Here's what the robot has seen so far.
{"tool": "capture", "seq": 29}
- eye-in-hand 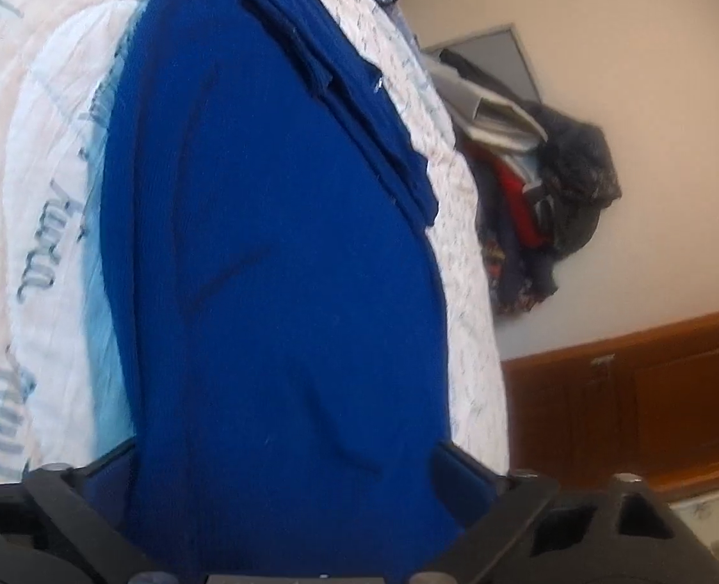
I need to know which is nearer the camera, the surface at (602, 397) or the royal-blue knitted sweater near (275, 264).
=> When the surface at (602, 397) and the royal-blue knitted sweater near (275, 264) are compared by distance to the camera, the closer is the royal-blue knitted sweater near (275, 264).
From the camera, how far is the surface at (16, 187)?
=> The image puts the surface at (16, 187) at a depth of 4.6 in.
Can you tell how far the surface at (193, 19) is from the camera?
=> The distance between the camera and the surface at (193, 19) comes out to 9.0 in.
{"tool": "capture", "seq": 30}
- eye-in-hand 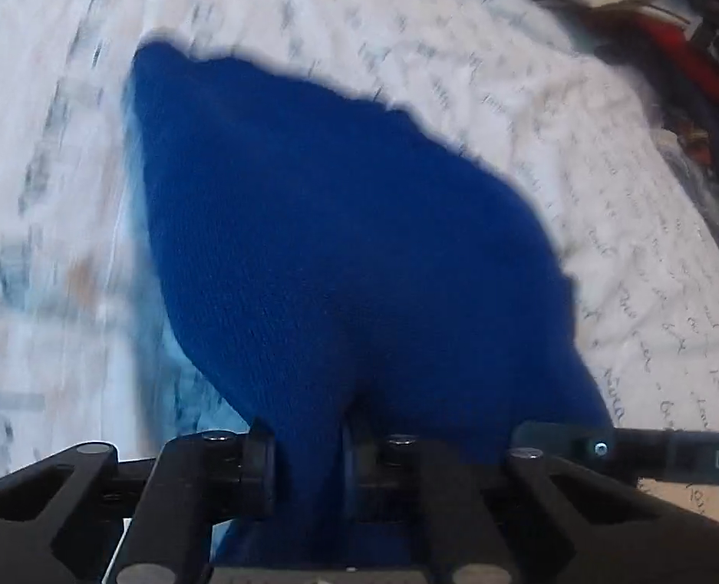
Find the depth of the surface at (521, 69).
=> From the lens, the surface at (521, 69) is about 23.4 in away.
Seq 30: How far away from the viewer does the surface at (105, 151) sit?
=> Measured from the camera, the surface at (105, 151) is 8.7 in away.
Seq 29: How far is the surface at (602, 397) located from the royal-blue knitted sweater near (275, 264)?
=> The surface at (602, 397) and the royal-blue knitted sweater near (275, 264) sit about 98.7 in from each other.
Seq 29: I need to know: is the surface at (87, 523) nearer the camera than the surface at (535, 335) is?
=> Yes.
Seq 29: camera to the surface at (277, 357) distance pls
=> The camera is separated from the surface at (277, 357) by 8.7 in.
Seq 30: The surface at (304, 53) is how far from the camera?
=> The range from the camera to the surface at (304, 53) is 14.1 in.
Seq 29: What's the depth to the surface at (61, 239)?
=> Along the camera's viewing axis, the surface at (61, 239) is 5.1 in out.
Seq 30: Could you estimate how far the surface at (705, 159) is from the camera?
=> The surface at (705, 159) lies at roughly 62.1 in from the camera.
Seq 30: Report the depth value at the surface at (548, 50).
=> The surface at (548, 50) lies at roughly 28.5 in from the camera.
